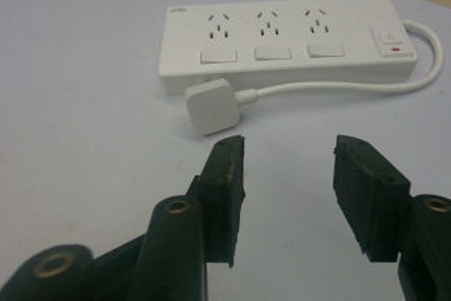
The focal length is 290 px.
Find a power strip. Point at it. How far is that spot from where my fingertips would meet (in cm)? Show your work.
Where the fingertips would meet: pixel (286, 158), depth ~ 11.2 cm
Power strip: pixel (276, 43), depth ~ 24.3 cm
Ahead = object depth - fingertip depth = 24.3 - 11.2 = 13.1 cm
Right of the fingertips ~ 0.2 cm
Down from the fingertips ~ -9.0 cm
Straight-line distance = sqrt(ahead**2 + right**2 + down**2) = sqrt(13.1**2 + 0.2**2 + (-9.0)**2) = 15.9 cm
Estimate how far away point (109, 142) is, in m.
0.223
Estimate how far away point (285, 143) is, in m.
0.223
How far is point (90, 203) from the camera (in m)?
0.199
